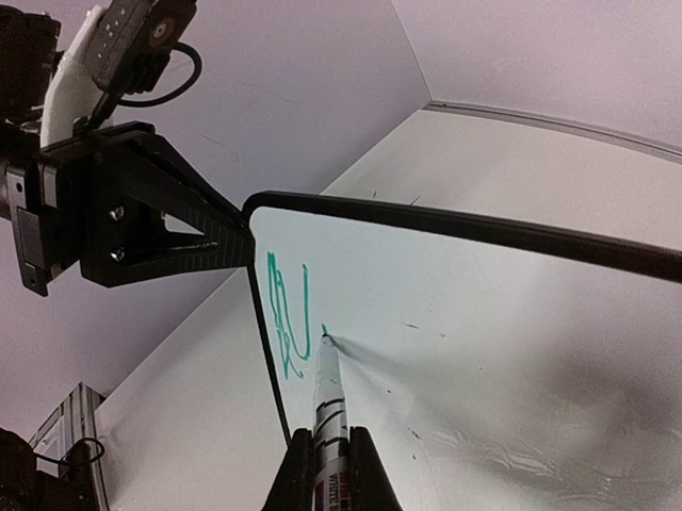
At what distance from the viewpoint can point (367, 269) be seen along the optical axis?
0.116 meters

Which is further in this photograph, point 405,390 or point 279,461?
point 279,461

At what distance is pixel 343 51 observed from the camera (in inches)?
18.99

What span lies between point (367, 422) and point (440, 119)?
49.2cm

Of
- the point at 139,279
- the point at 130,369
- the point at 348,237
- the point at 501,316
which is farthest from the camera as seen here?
the point at 130,369

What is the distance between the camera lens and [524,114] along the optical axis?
45.6 cm

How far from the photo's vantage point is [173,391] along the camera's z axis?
390 millimetres

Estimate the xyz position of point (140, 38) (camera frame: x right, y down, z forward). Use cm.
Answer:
(-7.6, -8.6, 11.4)

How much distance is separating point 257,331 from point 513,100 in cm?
47.5

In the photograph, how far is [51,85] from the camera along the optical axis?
0.114 metres

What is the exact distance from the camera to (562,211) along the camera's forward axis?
309 millimetres

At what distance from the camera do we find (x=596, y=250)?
0.062 metres

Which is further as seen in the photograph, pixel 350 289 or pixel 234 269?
pixel 234 269

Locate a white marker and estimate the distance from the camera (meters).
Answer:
(326, 410), 0.100 meters

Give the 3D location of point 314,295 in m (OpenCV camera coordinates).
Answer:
(-0.007, 0.015, 0.139)

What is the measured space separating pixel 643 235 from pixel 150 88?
37.7 centimetres

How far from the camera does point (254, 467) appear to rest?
28.0 centimetres

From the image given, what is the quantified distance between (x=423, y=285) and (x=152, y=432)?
1.305ft
